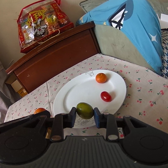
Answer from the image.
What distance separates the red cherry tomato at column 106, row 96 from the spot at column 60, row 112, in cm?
12.0 centimeters
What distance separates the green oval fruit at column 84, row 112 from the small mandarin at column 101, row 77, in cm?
14.6 centimeters
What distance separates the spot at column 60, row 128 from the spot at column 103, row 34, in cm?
39.7 centimeters
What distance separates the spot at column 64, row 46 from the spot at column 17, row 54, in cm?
59.1 centimeters
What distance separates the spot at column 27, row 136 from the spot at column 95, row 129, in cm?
14.8 centimeters
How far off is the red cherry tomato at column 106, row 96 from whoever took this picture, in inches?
8.2 inches
